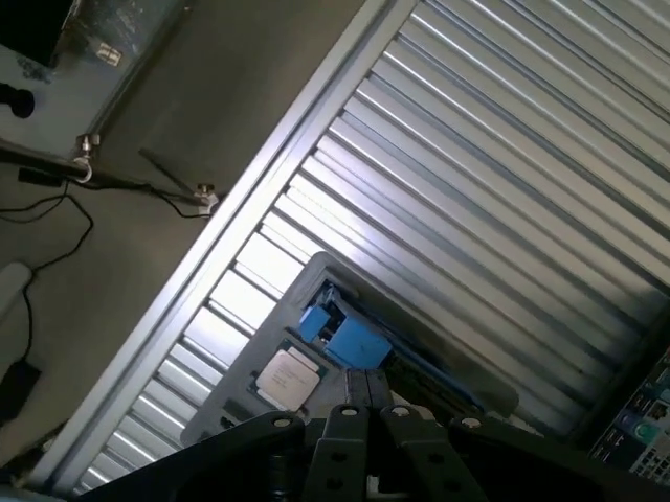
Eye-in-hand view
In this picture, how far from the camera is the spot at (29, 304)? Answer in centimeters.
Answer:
About 119.2 cm.
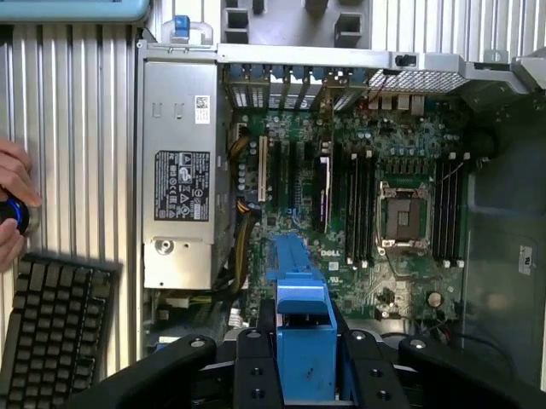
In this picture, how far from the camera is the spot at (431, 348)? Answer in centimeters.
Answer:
About 9.9 cm.
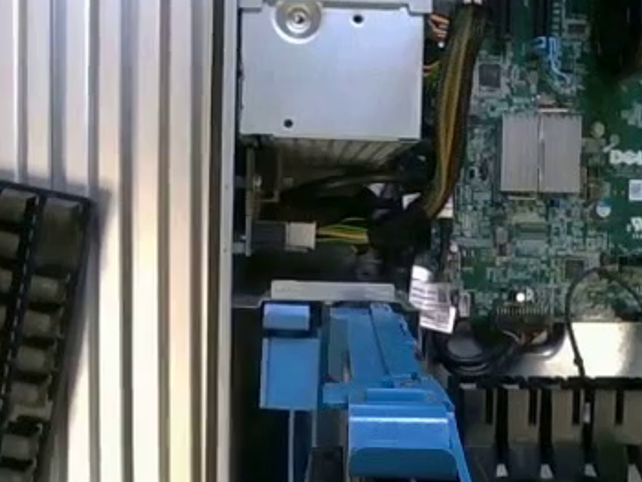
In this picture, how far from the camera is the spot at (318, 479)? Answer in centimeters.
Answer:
About 13.3 cm.
